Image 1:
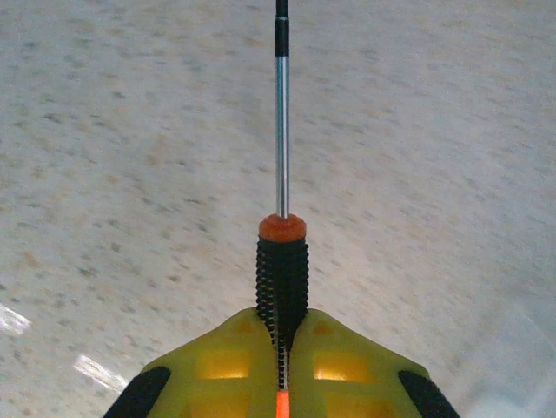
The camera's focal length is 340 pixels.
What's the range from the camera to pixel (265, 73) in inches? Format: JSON {"result_in": 6.1}
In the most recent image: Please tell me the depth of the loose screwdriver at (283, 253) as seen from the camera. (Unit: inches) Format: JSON {"result_in": 3.3}
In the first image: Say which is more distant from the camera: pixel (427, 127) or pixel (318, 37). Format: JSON {"result": "pixel (427, 127)"}
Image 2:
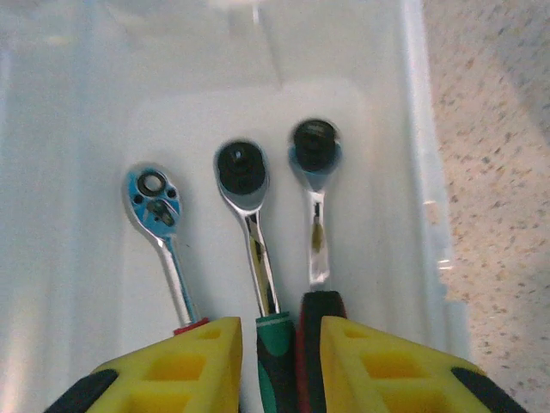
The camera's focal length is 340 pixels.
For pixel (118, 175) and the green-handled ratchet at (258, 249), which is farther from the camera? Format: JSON {"result": "pixel (118, 175)"}
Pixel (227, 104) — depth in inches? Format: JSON {"result_in": 7.5}
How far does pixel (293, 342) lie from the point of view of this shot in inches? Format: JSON {"result_in": 6.1}
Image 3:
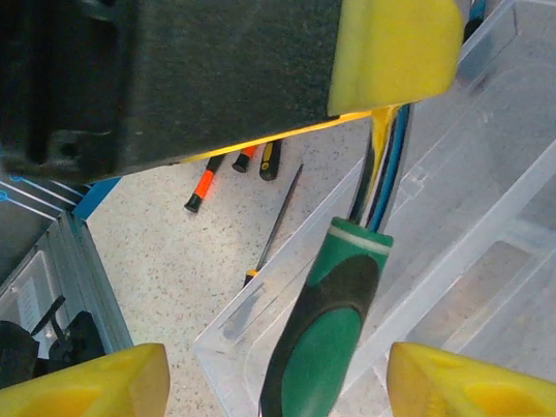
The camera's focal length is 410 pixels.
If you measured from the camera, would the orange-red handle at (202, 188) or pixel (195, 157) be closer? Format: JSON {"result": "pixel (195, 157)"}
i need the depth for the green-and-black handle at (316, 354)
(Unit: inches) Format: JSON {"result_in": 3.6}
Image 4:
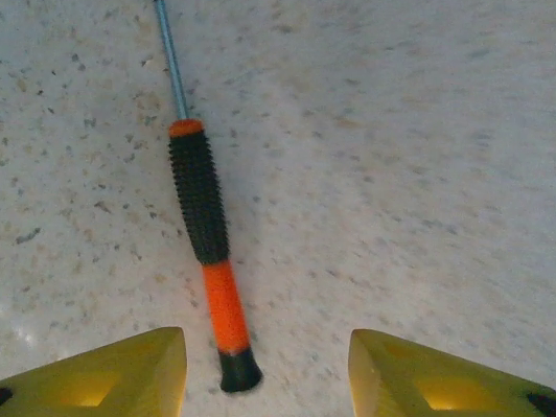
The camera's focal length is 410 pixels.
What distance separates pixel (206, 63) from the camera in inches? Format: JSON {"result_in": 5.0}
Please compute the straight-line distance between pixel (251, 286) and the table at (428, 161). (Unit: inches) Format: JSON {"result_in": 3.3}
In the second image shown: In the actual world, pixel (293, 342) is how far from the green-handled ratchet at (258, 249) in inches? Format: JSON {"result_in": 1.8}
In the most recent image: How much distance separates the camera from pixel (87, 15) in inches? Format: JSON {"result_in": 4.5}
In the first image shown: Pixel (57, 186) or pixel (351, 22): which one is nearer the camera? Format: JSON {"result": "pixel (57, 186)"}
